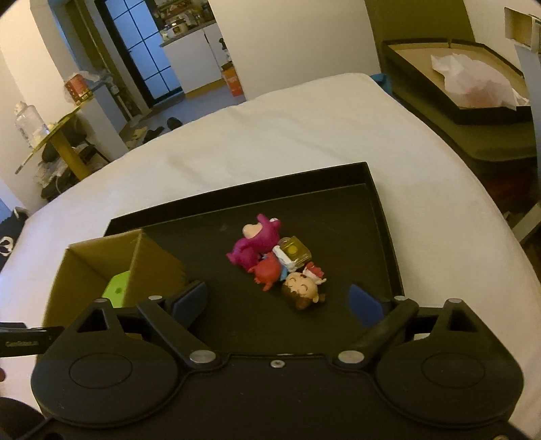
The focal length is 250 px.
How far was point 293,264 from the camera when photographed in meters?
0.233

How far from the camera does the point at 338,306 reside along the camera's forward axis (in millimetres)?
214

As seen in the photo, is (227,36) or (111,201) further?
(227,36)

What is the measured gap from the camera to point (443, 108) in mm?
366

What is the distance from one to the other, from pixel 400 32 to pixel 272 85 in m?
1.032

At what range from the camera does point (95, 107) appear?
1.339m

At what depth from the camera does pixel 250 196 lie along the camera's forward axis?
1.036 ft

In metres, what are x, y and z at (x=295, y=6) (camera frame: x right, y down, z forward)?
(0.095, -1.187, 1.004)

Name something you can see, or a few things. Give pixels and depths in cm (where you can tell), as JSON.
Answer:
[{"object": "brown-haired doll", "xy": [303, 290], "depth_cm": 20.8}, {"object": "tray", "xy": [385, 230], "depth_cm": 21.7}, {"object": "yellow-clear block", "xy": [295, 253]}]

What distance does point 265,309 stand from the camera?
0.230 meters

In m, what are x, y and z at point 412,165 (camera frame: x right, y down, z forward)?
(0.175, -0.075, 0.291)

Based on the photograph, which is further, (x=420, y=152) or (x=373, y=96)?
(x=373, y=96)

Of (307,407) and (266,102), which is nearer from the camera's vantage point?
(307,407)

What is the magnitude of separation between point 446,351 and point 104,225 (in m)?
0.562

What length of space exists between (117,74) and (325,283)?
3416 mm

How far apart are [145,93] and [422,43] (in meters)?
3.175

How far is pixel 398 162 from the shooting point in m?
0.303

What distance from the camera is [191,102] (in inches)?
88.31
